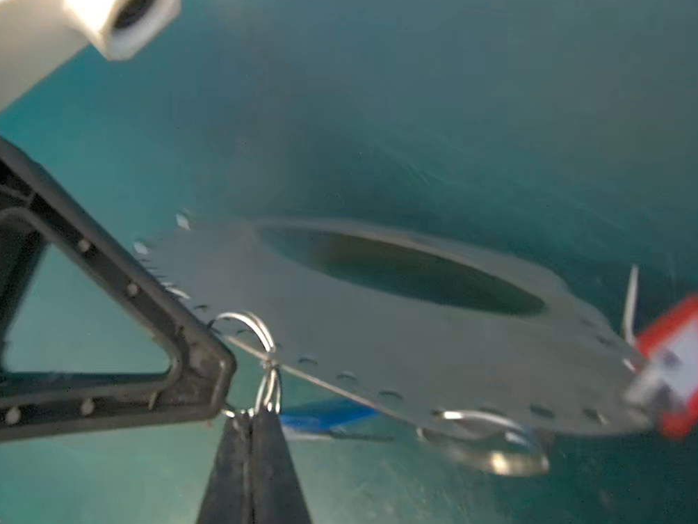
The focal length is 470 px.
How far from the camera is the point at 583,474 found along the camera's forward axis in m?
0.178

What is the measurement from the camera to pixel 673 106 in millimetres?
198

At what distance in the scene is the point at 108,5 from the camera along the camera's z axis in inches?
4.03

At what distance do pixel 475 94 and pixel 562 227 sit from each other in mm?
70

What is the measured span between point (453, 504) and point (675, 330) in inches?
3.45

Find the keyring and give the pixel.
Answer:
(502, 463)

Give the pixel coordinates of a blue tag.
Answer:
(325, 420)

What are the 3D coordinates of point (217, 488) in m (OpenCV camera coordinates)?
(-0.021, 0.032, 0.077)

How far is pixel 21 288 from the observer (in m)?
0.106

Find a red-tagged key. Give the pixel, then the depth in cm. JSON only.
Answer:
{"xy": [690, 356], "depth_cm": 17.4}

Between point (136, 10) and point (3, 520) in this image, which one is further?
point (3, 520)

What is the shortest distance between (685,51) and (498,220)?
0.091 meters

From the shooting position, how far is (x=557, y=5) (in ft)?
0.745

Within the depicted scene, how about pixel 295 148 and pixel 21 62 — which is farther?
pixel 295 148

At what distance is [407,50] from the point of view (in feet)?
0.831

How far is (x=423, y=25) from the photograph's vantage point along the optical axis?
25.3cm

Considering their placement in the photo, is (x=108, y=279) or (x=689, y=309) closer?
(x=108, y=279)

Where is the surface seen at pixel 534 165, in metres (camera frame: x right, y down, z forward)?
(0.074, -0.039, 0.210)

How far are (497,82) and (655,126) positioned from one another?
6.0 centimetres

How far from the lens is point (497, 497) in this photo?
0.603ft
